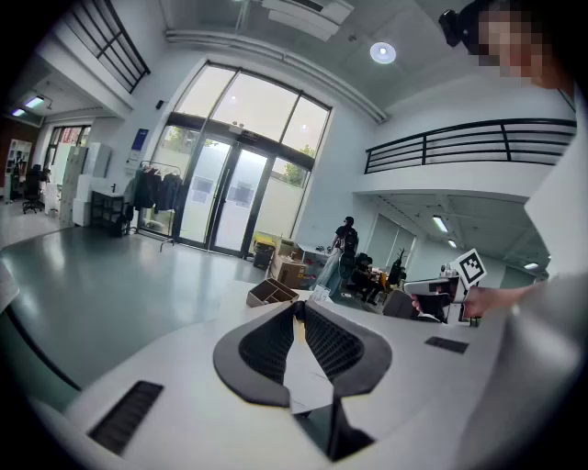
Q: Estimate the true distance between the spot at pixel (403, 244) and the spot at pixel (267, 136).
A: 616 centimetres
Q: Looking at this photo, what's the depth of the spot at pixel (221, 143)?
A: 249 centimetres
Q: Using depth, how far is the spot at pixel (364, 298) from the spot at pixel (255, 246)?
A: 312 centimetres
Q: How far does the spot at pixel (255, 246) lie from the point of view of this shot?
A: 279 centimetres
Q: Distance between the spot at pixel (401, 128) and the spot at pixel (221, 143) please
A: 424 centimetres
